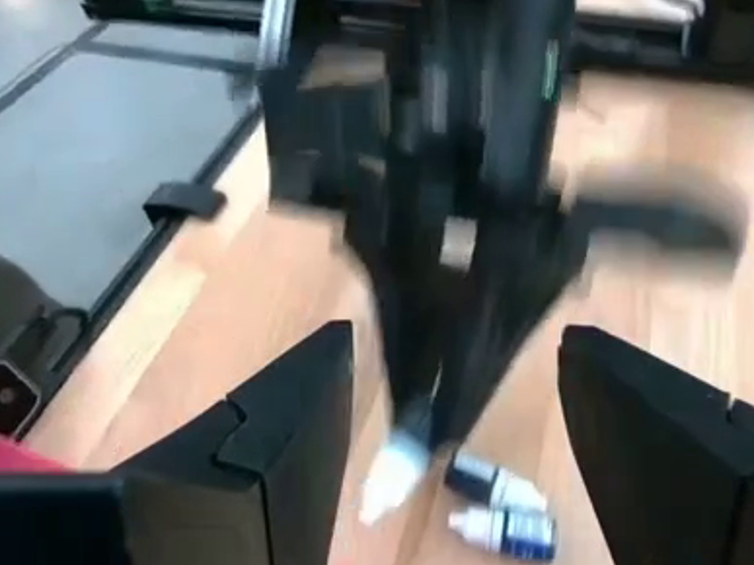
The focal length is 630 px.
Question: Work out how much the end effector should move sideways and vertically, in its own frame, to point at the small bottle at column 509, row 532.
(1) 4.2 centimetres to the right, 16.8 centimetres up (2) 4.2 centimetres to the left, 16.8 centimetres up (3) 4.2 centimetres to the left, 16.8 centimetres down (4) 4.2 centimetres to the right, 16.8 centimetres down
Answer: 4

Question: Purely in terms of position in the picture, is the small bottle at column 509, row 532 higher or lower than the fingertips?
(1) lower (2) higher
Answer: 1

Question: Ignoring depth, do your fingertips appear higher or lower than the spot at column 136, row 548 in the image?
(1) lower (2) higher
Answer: 2

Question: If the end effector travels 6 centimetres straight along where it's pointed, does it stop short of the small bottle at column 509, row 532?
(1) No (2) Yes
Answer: 2

